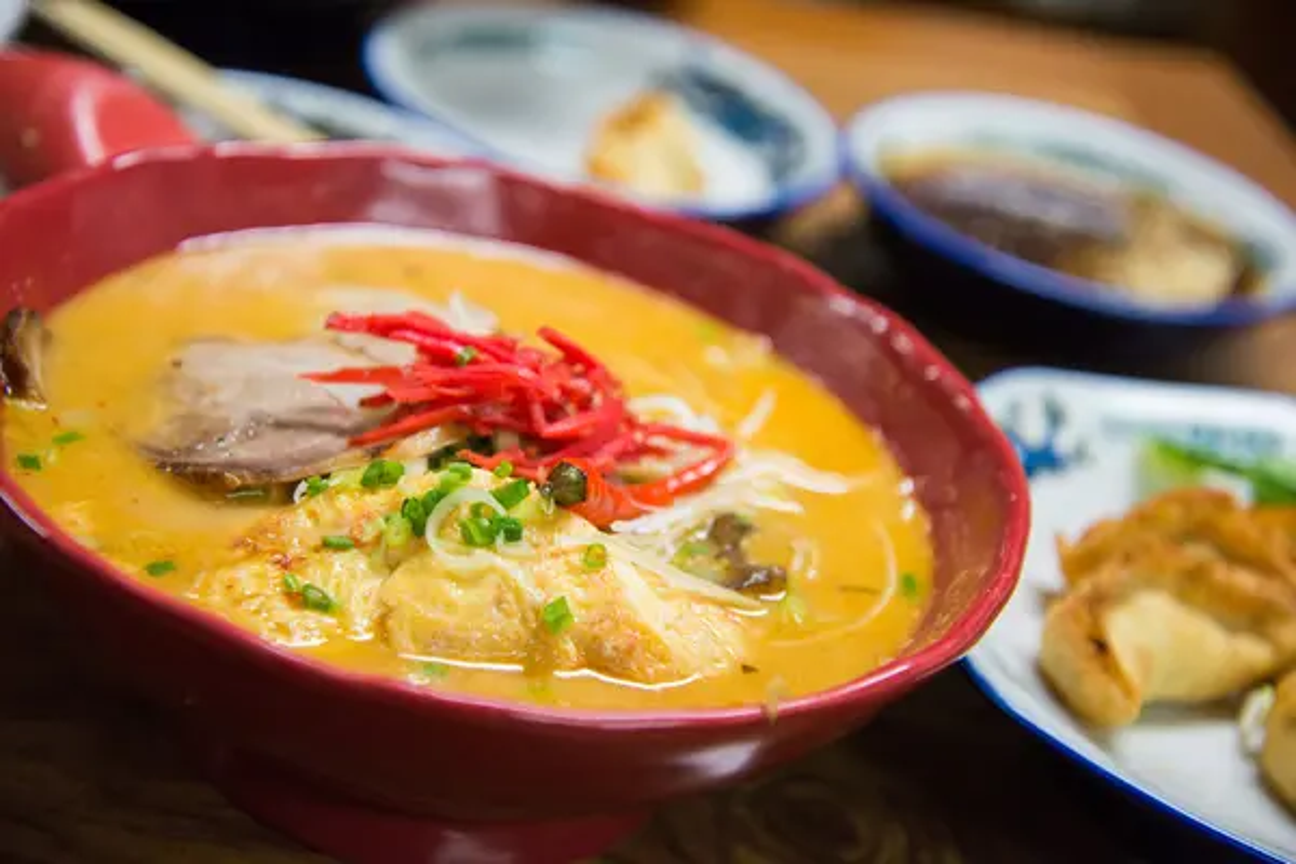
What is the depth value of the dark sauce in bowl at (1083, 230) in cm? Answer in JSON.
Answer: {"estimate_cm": 64.1}
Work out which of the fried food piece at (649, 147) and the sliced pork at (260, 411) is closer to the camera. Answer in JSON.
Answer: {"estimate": "sliced pork"}
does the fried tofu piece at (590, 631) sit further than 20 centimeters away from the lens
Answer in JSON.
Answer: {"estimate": true}
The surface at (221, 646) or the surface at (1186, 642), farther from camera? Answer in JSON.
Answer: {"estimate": "surface at (1186, 642)"}
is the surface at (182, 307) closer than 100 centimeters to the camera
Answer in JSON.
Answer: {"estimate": true}
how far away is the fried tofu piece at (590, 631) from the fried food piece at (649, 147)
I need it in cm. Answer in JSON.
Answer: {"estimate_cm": 28.8}
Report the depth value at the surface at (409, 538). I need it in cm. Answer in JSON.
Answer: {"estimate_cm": 36.9}
